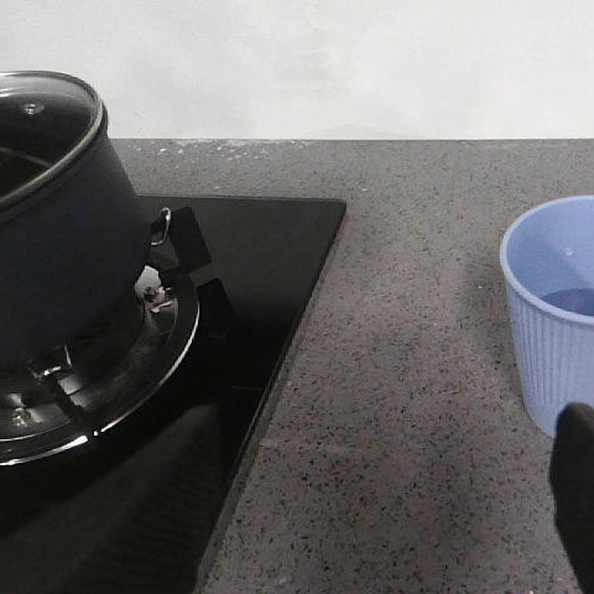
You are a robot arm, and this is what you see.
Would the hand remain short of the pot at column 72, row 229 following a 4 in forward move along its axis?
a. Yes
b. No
a
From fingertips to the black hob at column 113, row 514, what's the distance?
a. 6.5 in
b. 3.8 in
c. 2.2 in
c
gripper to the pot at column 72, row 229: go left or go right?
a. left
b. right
a
